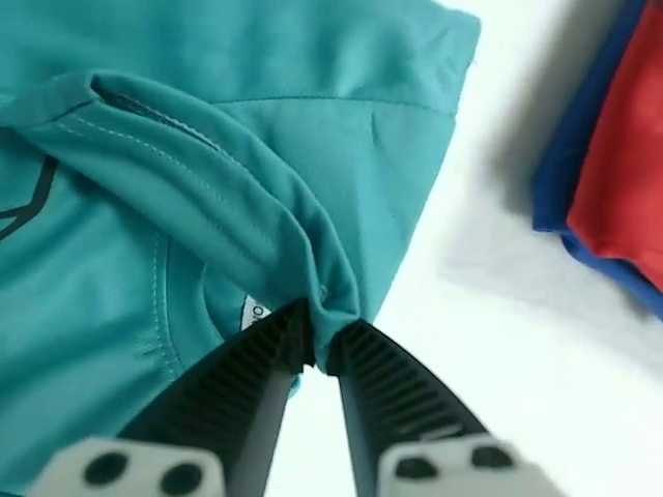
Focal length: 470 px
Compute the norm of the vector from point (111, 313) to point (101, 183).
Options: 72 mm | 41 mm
41 mm
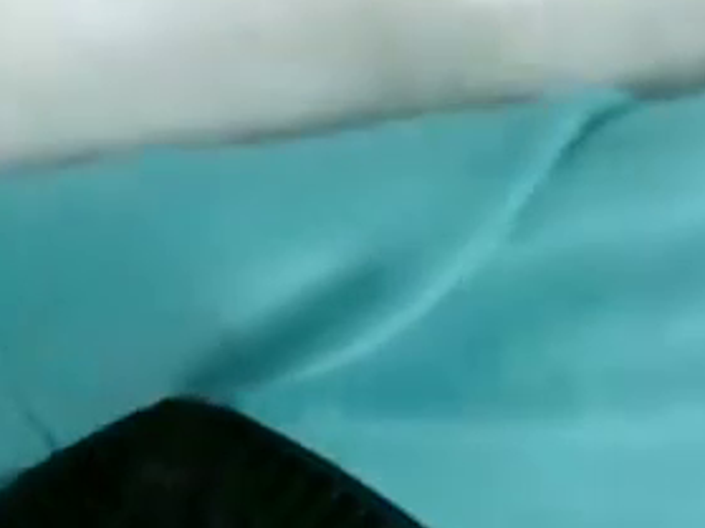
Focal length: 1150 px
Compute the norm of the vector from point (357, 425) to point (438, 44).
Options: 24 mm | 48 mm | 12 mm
48 mm
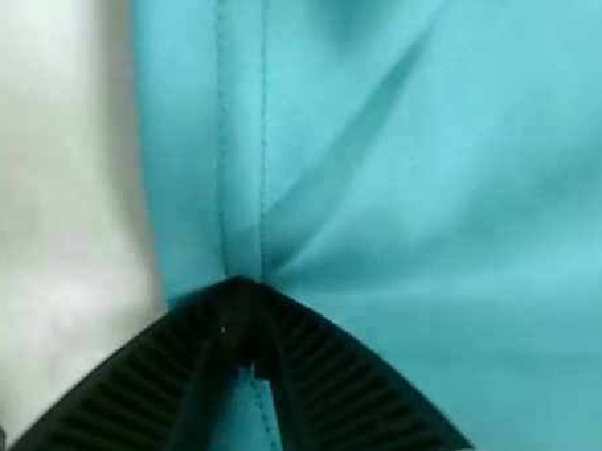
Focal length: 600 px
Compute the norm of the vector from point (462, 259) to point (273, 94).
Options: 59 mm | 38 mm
59 mm
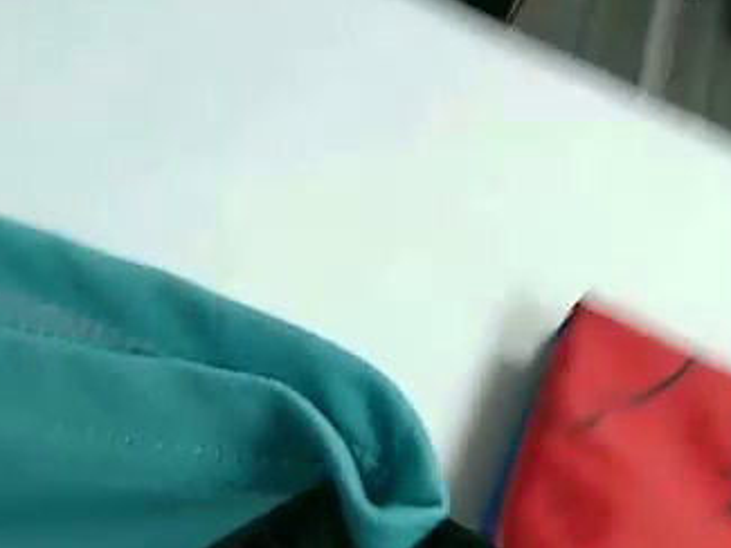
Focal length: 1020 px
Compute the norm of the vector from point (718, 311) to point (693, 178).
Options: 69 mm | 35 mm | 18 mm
69 mm
